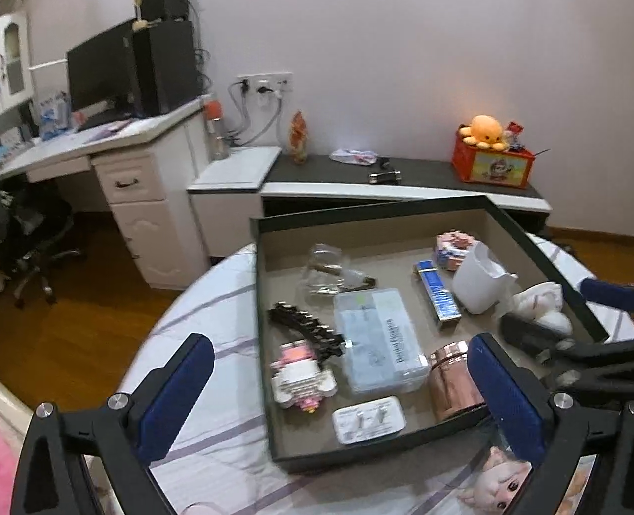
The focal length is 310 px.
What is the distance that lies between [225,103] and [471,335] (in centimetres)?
133.0

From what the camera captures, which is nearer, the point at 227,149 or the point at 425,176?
the point at 425,176

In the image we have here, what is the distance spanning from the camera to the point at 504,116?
1.08 metres

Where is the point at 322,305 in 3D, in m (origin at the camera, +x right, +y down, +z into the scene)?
(0.005, 0.044, 0.280)

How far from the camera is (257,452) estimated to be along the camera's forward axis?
0.591 ft

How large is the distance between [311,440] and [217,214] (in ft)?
3.52

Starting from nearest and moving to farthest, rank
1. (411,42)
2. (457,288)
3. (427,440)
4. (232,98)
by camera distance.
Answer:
(427,440) → (457,288) → (411,42) → (232,98)

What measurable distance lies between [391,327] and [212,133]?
121.8cm

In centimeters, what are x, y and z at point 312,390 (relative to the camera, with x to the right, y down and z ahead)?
(-0.4, 9.0, 19.4)

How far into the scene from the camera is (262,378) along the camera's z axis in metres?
0.17

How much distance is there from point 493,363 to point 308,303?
211mm

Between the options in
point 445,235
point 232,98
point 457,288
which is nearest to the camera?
point 457,288

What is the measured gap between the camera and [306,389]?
19.4cm

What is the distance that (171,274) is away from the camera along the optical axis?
47.08 inches

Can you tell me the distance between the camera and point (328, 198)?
1.06m

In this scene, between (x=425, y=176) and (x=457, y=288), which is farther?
(x=425, y=176)

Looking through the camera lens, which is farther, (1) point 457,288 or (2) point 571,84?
(2) point 571,84

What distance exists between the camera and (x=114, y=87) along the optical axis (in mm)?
1005

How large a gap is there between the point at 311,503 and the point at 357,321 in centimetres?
14.0

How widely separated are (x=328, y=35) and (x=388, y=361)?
4.036ft

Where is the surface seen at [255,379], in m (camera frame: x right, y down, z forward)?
(-0.050, 0.097, 0.226)

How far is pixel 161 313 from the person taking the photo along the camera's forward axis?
1.16m

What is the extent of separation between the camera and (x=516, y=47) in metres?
0.86
